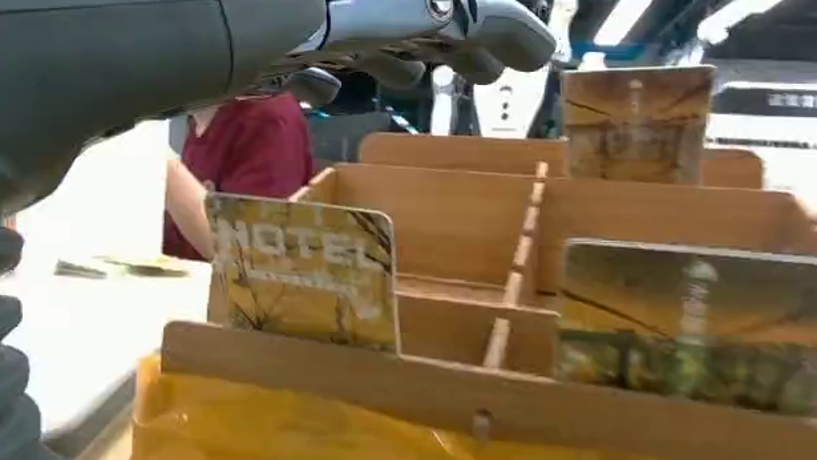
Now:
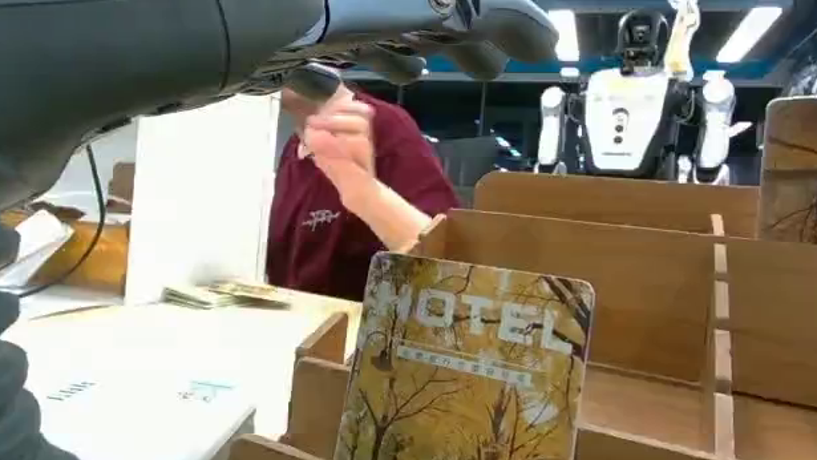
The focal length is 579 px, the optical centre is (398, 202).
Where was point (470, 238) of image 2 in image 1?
[355, 186]
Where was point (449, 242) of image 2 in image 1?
[337, 189]
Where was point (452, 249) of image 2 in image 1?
[339, 194]
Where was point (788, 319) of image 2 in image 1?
[585, 237]
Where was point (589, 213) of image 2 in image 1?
[447, 164]
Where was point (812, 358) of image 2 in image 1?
hidden
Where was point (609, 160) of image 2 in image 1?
[496, 135]
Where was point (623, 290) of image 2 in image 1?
[470, 222]
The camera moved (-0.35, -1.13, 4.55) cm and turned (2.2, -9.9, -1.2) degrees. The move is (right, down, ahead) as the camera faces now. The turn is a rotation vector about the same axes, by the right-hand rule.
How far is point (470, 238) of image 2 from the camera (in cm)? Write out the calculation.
In image 1: (355, 186)
Lens distortion: small
Corrected for the turn = (355, 186) rotated by (-2.2, 9.9, 1.2) degrees = (455, 208)
Parallax in y = 208 - 238 = -30 px
Pixels from centre = 208 - 202 = 6 px
Depth = (focal length * move down - pixels from centre * move ahead) / parallax = (579 * (-1.13) - 6 * 4.55) / (-30) = (-654.27 - 27.3) / (-30) = -681.57 / (-30) = 22.7 cm
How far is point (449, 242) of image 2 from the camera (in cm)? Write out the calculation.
In image 1: (337, 189)
Lens distortion: small
Corrected for the turn = (337, 189) rotated by (-2.2, 9.9, 1.2) degrees = (437, 211)
Parallax in y = 211 - 242 = -31 px
Pixels from centre = 211 - 202 = 9 px
Depth = (focal length * move down - pixels from centre * move ahead) / parallax = (579 * (-1.13) - 9 * 4.55) / (-31) = (-654.27 - 40.95) / (-31) = -695.22 / (-31) = 22.4 cm
